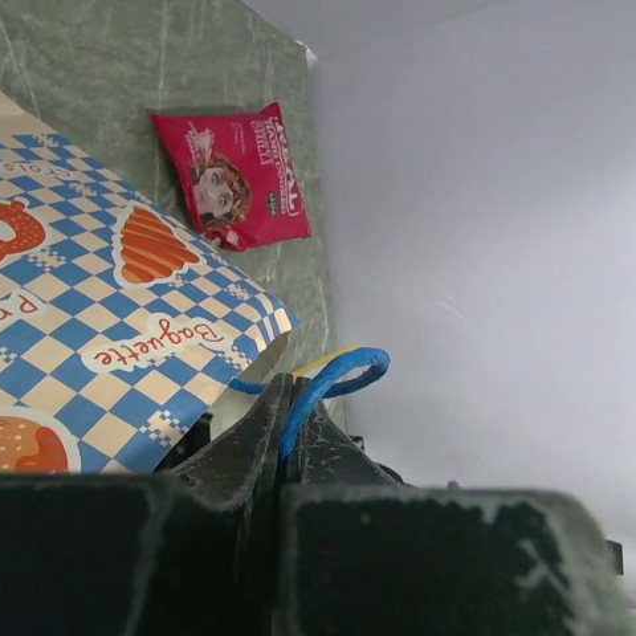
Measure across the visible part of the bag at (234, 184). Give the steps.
True size ≈ 16.3 cm
Edges: (216, 115), (250, 247)
Size in pixels = √((250 − 216)² + (247 − 115)²) = 136 px
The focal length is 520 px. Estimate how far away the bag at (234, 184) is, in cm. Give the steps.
Distance = focal length × true size / size in pixels = 520 × 16.3 / 136 = 62.3 cm
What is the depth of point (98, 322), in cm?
21.3
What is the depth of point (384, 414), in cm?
98.1
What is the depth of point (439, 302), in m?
0.897
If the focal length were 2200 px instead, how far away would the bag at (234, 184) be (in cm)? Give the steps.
Distance = focal length × true size / size in pixels = 2200 × 16.3 / 136 = 263.7 cm
